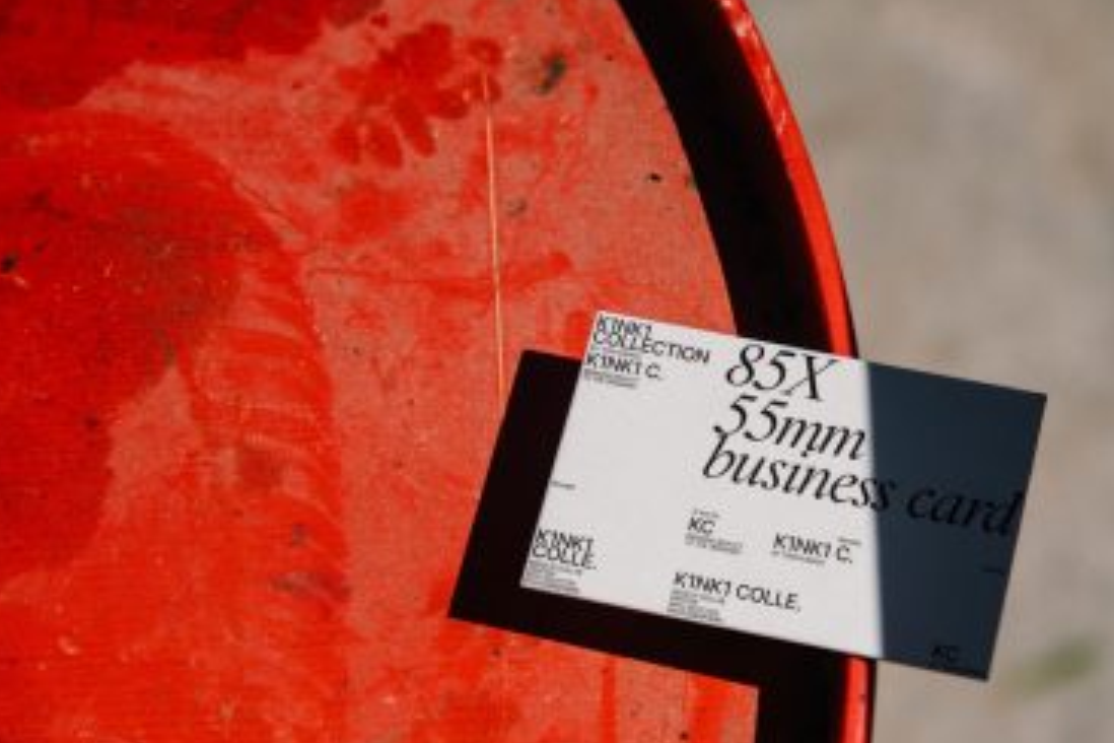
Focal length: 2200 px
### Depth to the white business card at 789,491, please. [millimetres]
399 mm, roughly.

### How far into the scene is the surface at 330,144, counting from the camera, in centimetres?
Approximately 42.8 cm.

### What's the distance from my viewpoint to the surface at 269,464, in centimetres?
Maybe 40.8 cm.

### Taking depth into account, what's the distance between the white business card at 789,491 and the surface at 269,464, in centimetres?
The distance is about 9.7 cm.

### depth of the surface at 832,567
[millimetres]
It's roughly 393 mm from the lens.

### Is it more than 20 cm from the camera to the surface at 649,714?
yes

